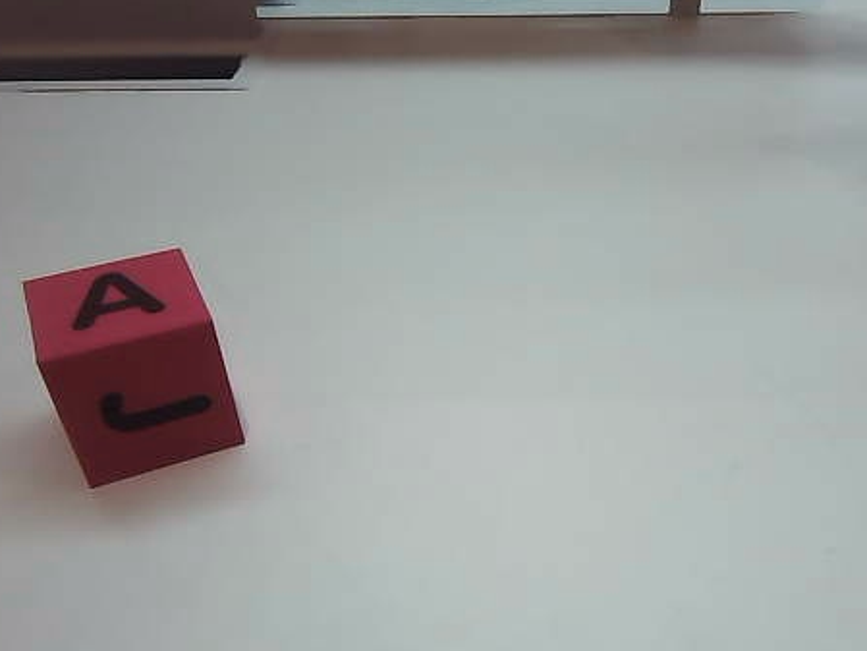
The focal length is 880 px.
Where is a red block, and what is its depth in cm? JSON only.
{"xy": [124, 340], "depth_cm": 25.9}
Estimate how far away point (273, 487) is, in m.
0.284
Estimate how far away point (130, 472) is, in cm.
28.5
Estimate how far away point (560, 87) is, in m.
0.571
